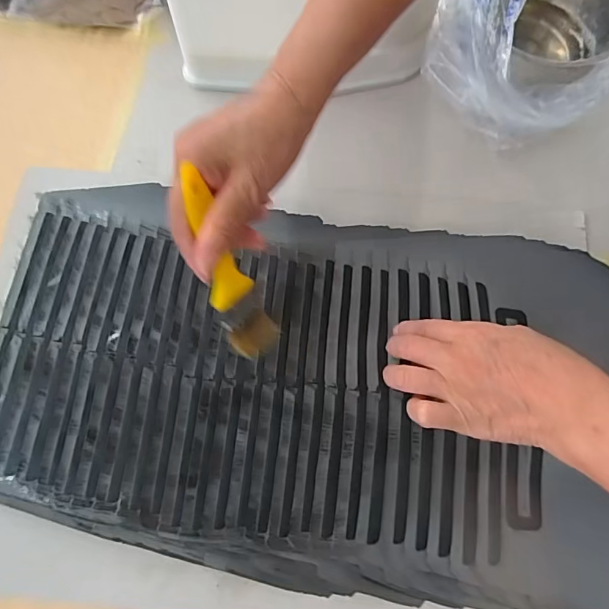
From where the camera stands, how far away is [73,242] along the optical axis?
432mm

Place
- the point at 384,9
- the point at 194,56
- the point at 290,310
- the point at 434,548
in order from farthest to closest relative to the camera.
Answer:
the point at 194,56
the point at 290,310
the point at 434,548
the point at 384,9

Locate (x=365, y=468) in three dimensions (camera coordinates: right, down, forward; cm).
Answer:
(4.7, 12.7, 36.4)

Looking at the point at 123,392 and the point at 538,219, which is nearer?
the point at 123,392

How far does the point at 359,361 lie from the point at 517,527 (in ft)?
0.565

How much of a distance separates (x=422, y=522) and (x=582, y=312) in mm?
224

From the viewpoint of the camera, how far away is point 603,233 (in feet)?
1.439

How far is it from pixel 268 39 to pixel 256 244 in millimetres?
227

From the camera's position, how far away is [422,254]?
43.1 cm

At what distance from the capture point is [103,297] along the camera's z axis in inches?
16.24

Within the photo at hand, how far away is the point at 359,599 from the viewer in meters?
0.343

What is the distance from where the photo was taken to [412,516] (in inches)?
14.22

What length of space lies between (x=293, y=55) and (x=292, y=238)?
0.179m

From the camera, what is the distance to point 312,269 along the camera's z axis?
1.410ft

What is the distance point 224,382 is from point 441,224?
0.243m

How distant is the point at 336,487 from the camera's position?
360 millimetres

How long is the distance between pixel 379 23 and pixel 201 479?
0.340 meters

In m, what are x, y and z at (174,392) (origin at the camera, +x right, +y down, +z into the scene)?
(-0.106, 0.072, 0.382)

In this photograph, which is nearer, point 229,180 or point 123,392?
point 229,180

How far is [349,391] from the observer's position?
0.380 meters

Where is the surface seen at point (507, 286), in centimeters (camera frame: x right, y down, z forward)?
(18.0, -1.6, 41.8)

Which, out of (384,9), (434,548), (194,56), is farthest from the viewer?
(194,56)

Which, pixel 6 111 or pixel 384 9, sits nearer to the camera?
pixel 384 9
